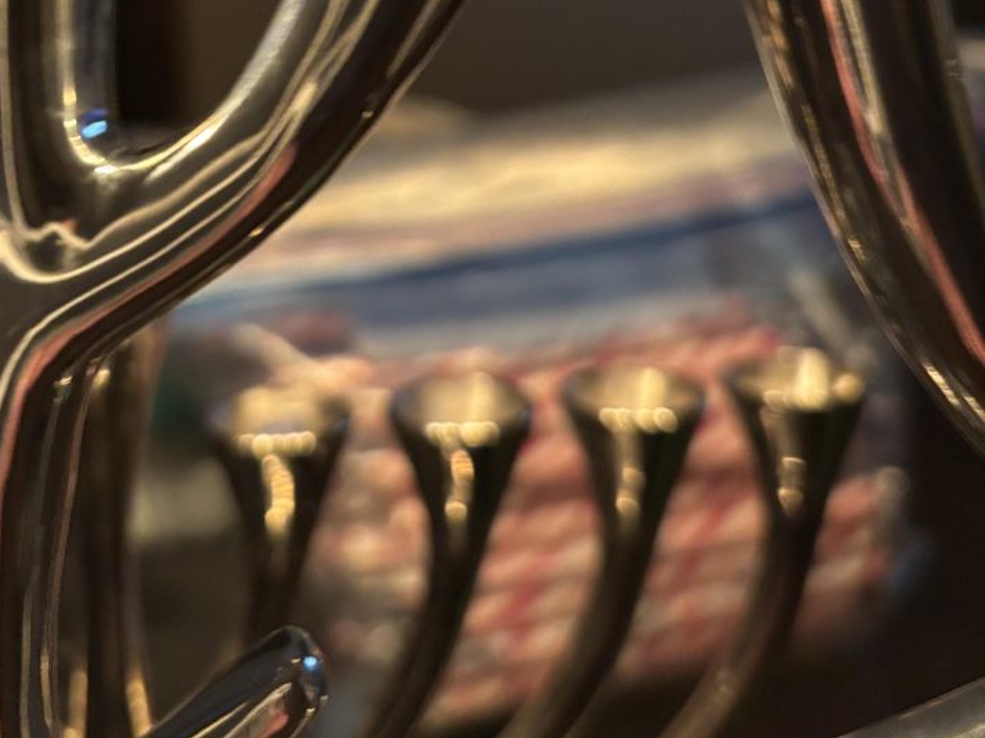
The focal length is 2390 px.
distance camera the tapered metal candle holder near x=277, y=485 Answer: 331 mm
